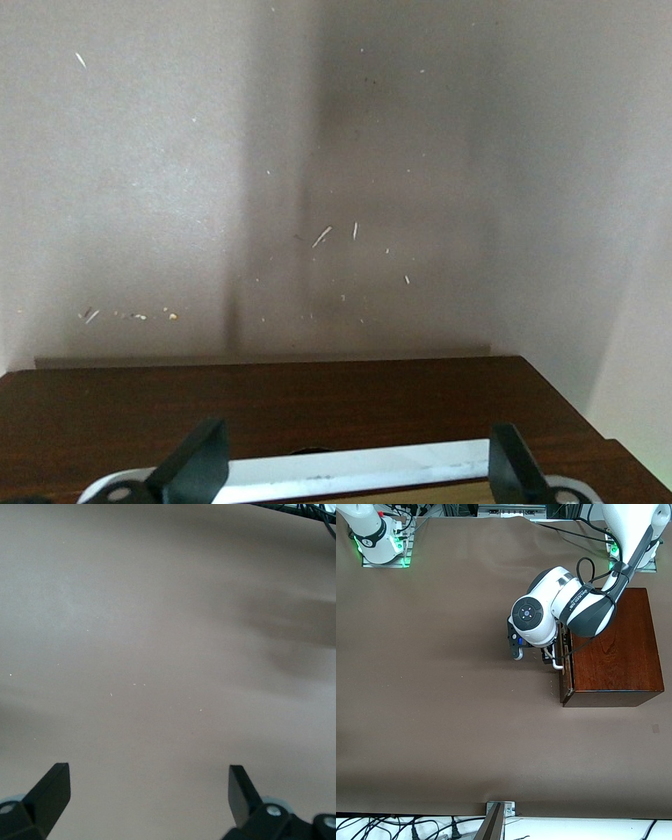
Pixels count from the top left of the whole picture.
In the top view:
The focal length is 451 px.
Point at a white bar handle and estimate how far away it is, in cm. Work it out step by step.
Position in the image: (356, 472)
Edge pixels: (348, 451), (352, 491)
Apparent span = √((352 − 348)² + (491 − 451)²) = 40 px
Physical span ≈ 1.5 cm
Depth = focal length × physical span / apparent span = 451 × 1.5 / 40 = 16.9 cm
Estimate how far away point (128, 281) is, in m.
0.266
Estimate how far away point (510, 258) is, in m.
0.318
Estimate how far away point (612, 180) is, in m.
0.312
